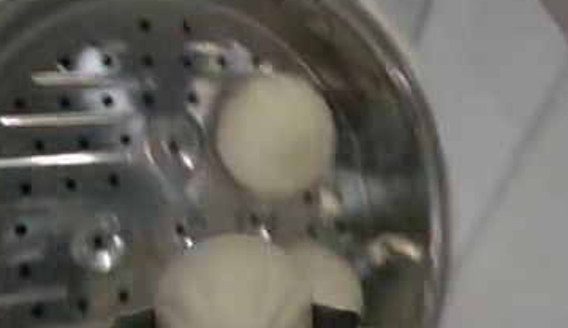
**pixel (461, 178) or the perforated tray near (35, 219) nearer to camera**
The perforated tray near (35, 219) is nearer.

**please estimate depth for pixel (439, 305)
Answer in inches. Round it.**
13 in or so.

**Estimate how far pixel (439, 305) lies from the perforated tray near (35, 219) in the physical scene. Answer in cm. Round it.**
The distance is about 24 cm.

